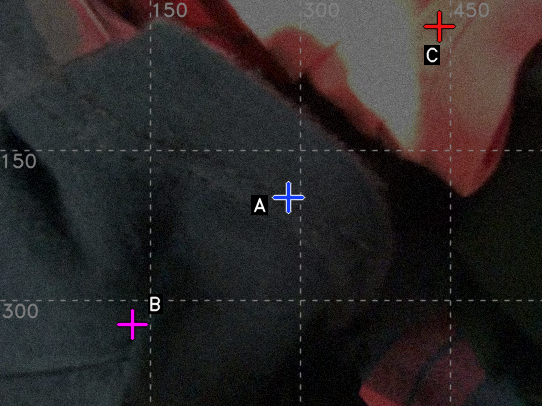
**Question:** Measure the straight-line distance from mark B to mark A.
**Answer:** ~4.3 cm

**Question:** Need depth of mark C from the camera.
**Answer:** ~8.1 cm

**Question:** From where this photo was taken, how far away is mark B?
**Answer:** ~8.4 cm

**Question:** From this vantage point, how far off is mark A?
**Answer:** ~8.2 cm

